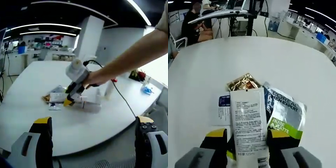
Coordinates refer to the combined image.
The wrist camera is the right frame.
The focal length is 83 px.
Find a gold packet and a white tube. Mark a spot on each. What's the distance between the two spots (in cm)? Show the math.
Gold packet: pixel (245, 81), depth ≈ 17.4 cm
White tube: pixel (249, 129), depth ≈ 10.7 cm
Offset in the image plane ≈ 7.5 cm
Depth offset = 17.4 − 10.7 = 6.7 cm
Total distance = √(offset in the image plane² + depth offset²) = √(7.5² + 6.7²) = 10.1 cm
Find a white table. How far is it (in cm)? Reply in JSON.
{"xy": [300, 62], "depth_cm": 26.0}
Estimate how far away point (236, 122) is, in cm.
11.6
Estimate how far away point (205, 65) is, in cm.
19.9
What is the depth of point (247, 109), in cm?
12.7
